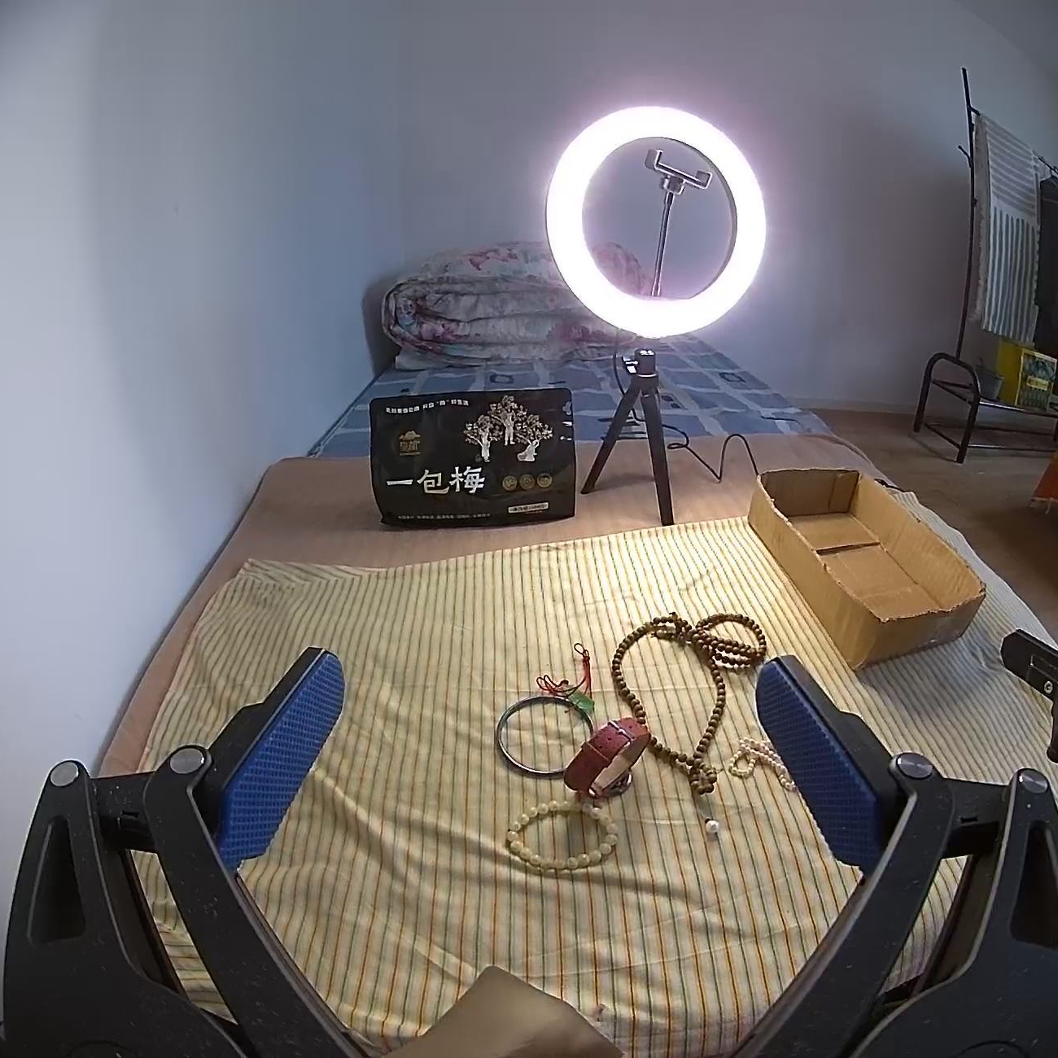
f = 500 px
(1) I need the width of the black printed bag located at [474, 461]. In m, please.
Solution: 0.156
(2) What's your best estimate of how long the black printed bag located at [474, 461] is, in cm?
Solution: 23.7
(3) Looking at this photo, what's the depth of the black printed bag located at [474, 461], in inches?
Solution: 22.3
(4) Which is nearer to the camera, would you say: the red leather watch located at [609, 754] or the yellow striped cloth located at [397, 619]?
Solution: red leather watch
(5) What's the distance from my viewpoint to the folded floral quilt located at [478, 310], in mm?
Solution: 1236
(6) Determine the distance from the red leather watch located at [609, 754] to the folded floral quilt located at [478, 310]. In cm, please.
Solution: 119.4
